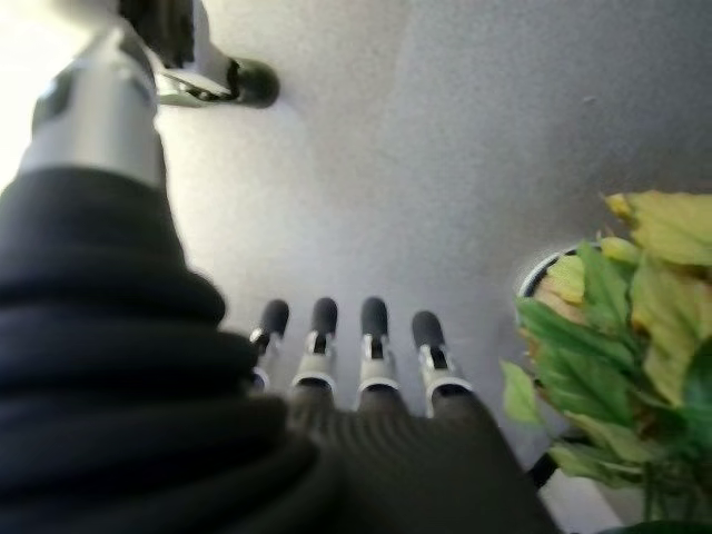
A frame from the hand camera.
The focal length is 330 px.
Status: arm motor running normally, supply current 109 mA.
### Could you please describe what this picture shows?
A robotic hand with black and silver parts reaches over a pale grey floor, with a leafy green and yellow plant on the right.

### Can you tell how far point (x=348, y=86) is from the camera (mm)? Tell me briefly.
From the lens, point (x=348, y=86) is about 464 mm away.

### What's the distance from my viewpoint to the potted plant seen at (x=613, y=335) (mm)? Use a full sentence.
In camera coordinates, the potted plant seen at (x=613, y=335) has a depth of 358 mm.

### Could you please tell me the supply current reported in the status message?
109 mA

### Any idea how far point (x=348, y=86) is from the potted plant seen at (x=613, y=335) (mm)? Use a full sentence.
The estimated distance from the potted plant seen at (x=613, y=335) to point (x=348, y=86) is 444 mm.

### how far away is point (x=289, y=213) from the camera in this shot
Give it in mm. Tell me briefly.
The depth of point (x=289, y=213) is 534 mm.

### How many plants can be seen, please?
One

